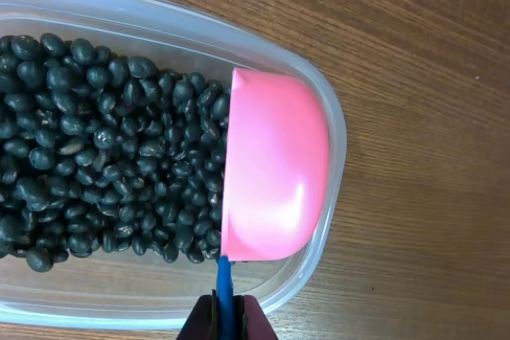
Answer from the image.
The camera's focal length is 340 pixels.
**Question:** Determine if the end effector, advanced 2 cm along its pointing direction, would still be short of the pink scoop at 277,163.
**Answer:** Yes

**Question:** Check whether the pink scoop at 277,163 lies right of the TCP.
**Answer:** Yes

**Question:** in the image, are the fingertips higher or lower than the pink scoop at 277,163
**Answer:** Lower

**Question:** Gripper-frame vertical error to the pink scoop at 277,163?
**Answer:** 3.3 cm up

